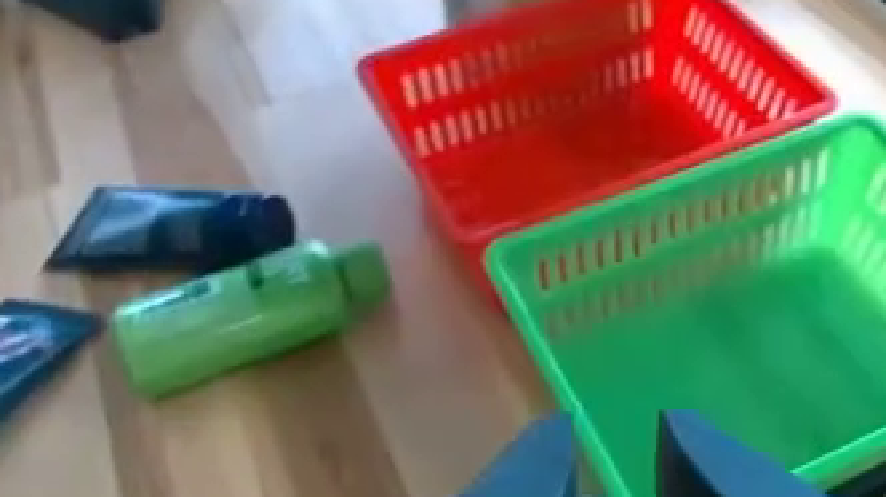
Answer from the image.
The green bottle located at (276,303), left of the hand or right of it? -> left
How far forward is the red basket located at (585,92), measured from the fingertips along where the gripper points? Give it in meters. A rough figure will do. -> 0.30 meters from the fingertips.
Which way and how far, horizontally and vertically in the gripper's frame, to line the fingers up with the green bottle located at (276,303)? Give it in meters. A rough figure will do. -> Go 0.11 meters left and 0.06 meters down.
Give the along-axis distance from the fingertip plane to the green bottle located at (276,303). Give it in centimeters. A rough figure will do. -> Estimated 19 centimeters.
